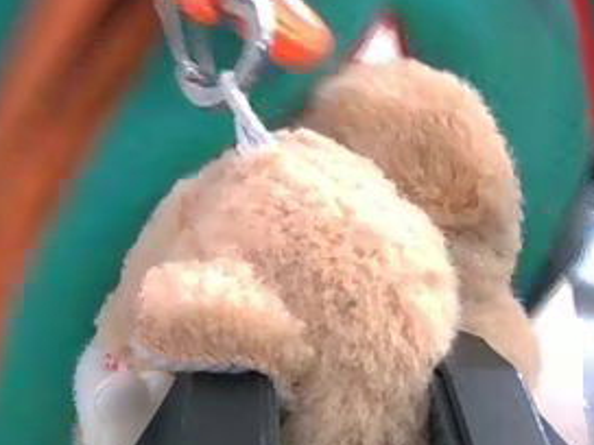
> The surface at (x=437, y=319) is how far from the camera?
Somewhere near 3.0 inches.
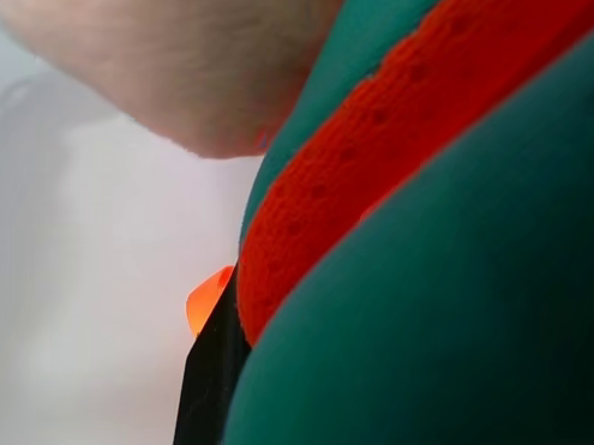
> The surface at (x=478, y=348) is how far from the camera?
Somewhere near 2.4 inches.
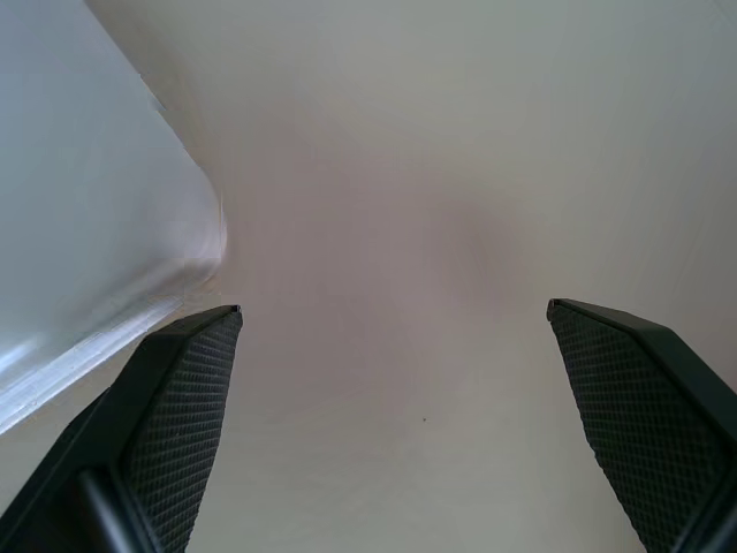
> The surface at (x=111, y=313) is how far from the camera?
Somewhere near 3.8 inches.
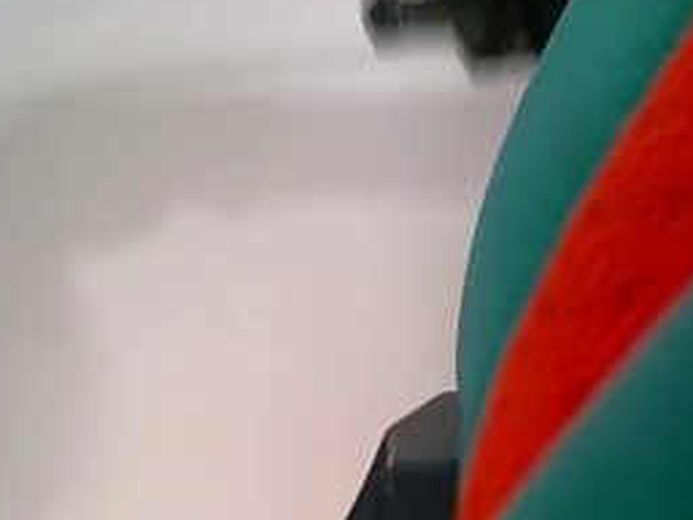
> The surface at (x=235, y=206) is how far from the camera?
Somewhere near 15.0 inches.
